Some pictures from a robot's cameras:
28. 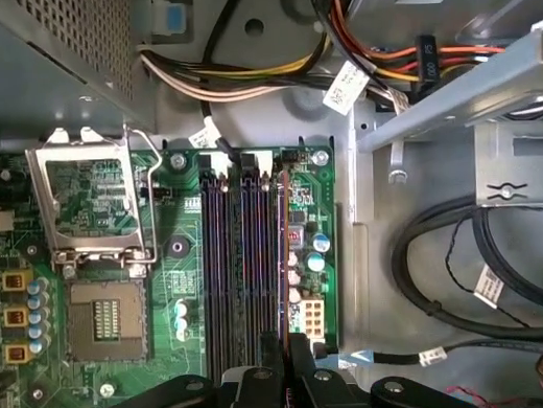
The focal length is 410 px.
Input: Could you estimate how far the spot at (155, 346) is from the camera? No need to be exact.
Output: About 8 inches
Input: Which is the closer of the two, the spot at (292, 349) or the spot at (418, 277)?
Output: The spot at (292, 349)
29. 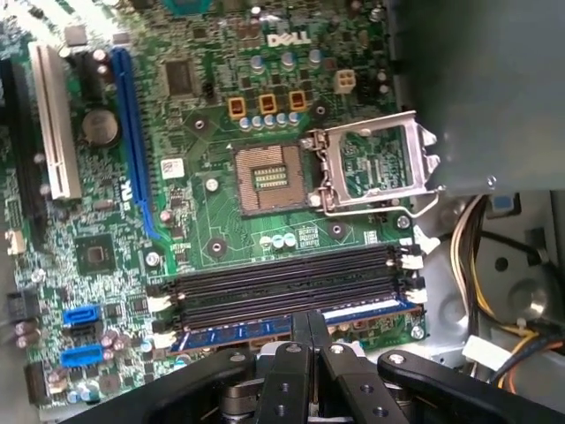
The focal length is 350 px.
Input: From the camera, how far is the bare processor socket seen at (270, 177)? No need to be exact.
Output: About 8 inches
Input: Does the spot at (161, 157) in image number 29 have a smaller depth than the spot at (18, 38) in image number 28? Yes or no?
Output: No
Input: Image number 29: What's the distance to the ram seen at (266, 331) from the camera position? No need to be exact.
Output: About 8 inches
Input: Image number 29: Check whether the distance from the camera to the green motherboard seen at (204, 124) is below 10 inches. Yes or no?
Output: Yes
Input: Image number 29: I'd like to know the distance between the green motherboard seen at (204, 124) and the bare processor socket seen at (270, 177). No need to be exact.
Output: About 2 inches
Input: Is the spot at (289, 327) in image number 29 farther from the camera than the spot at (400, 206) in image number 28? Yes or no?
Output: No
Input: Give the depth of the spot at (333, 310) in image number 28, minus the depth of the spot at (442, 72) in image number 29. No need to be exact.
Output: 1 inch
